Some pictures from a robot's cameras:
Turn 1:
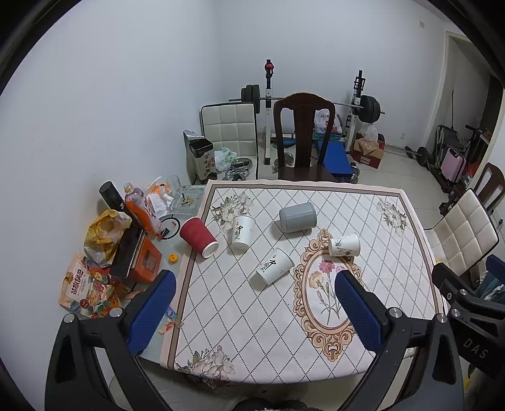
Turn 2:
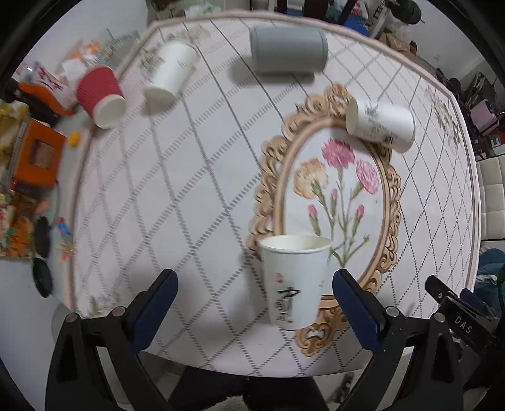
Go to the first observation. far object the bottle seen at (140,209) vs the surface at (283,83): surface at (283,83)
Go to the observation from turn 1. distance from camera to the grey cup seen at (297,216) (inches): 22
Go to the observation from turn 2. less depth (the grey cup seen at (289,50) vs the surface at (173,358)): grey cup seen at (289,50)
